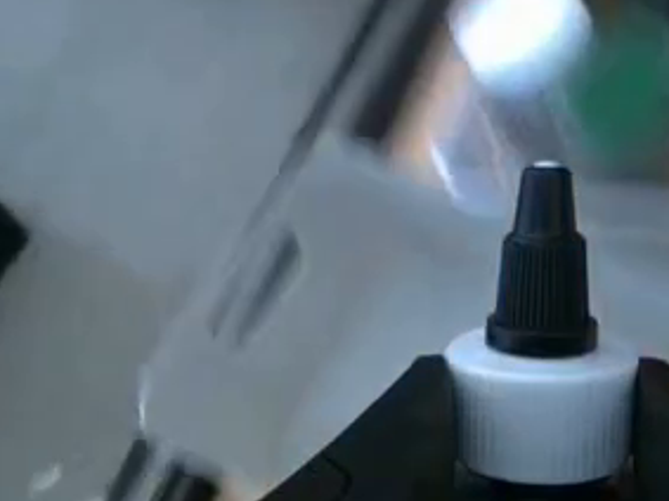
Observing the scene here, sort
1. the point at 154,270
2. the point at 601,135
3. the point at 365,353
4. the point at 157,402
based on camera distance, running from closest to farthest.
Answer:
1. the point at 601,135
2. the point at 157,402
3. the point at 365,353
4. the point at 154,270

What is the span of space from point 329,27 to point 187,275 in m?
0.715

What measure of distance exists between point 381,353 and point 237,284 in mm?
72

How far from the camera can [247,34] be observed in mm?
2176

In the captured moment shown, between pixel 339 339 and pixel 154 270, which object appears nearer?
pixel 339 339

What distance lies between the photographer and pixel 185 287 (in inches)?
72.74

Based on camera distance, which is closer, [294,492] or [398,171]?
[294,492]

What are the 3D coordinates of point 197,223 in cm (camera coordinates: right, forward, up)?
(-31.8, 192.5, 6.4)

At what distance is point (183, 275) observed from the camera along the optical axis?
1.871 metres

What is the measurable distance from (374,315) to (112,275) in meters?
1.752

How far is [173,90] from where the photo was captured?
88.68 inches

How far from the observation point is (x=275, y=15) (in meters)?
2.144

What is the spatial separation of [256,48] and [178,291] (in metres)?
0.708

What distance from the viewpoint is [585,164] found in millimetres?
234

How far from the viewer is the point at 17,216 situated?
7.865 feet

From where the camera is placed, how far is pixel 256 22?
2.183 metres

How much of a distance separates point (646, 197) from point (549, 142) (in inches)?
1.57

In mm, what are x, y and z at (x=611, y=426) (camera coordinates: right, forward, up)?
(33, 87, -21)

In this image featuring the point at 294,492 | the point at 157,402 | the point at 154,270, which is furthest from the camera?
the point at 154,270

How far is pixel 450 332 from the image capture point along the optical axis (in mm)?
334

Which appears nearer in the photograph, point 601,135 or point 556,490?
point 556,490

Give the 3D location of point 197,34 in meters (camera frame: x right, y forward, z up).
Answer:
(-0.383, 2.326, 0.624)

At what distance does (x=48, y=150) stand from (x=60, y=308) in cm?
62.2
